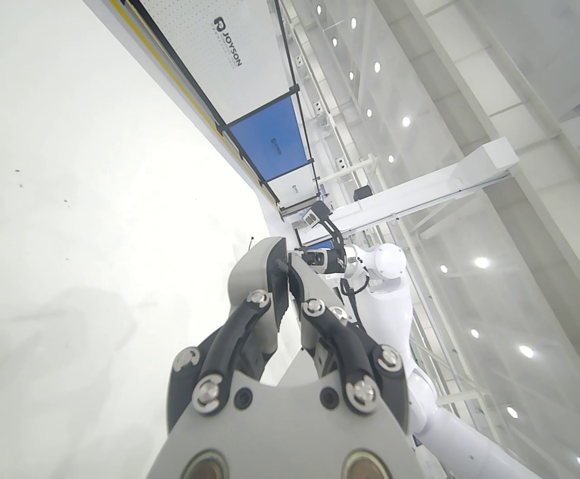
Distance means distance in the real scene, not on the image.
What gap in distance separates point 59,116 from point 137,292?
0.173 metres

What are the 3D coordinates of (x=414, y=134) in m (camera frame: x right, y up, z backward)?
(2.274, 2.072, -3.562)

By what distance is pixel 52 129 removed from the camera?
16.7 cm

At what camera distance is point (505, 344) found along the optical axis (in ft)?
9.873

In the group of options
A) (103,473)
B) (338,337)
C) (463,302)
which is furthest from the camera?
(463,302)

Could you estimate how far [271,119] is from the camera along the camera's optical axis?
2318 mm

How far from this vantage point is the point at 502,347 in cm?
308.9

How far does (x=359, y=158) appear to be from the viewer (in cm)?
486.2

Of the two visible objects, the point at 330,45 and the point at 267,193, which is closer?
the point at 267,193

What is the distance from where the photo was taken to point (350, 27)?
12.832 feet

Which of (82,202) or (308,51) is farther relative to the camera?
(308,51)

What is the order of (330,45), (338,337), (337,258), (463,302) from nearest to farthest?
1. (338,337)
2. (337,258)
3. (463,302)
4. (330,45)

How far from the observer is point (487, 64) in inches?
90.38

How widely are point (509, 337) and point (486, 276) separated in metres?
0.947

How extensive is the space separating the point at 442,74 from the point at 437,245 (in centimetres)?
280.3

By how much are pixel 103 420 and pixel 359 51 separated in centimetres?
585.6

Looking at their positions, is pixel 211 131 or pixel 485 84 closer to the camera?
pixel 211 131

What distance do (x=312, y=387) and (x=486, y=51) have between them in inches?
159.63

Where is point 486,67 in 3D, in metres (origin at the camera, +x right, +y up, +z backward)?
(2.440, 2.251, -2.317)

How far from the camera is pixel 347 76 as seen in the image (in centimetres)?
459.2

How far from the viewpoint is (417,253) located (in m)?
4.596

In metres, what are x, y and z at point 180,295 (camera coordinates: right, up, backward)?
(-0.127, -0.051, -0.254)
